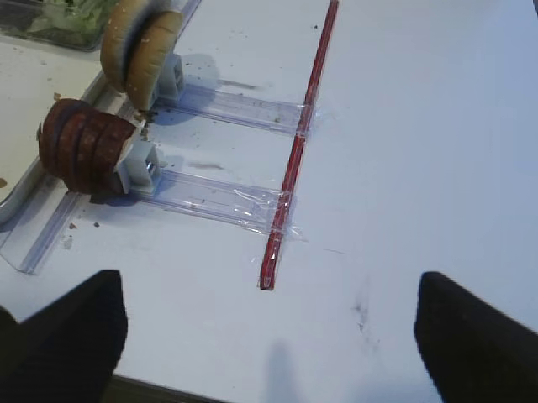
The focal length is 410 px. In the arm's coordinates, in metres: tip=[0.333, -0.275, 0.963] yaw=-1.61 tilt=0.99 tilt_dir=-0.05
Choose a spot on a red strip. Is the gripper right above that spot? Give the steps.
Red strip: at (298, 138)
Where the gripper would land: (261, 395)
Error right in the image ≈ 0.032 m
Error up in the image ≈ 0.211 m
Image right, in the arm's axes = (cos(yaw), sin(yaw)) = (cos(-1.61), sin(-1.61)) = (-0.039, -0.999)
Image up, in the arm's axes = (-sin(yaw), cos(yaw)) = (0.999, -0.039)
Move = error right · image right + error up · image up = 0.032 · (-0.039, -0.999) + 0.211 · (0.999, -0.039) = (0.210, -0.040) m
New position = tip + move = (0.333, -0.275) + (0.210, -0.040) = (0.543, -0.315) m
Length of the move = √(0.210² + (-0.040)²) = 0.214 m
Lined up (within 0.02 m)? 0.214 ≥ 0.02, so no
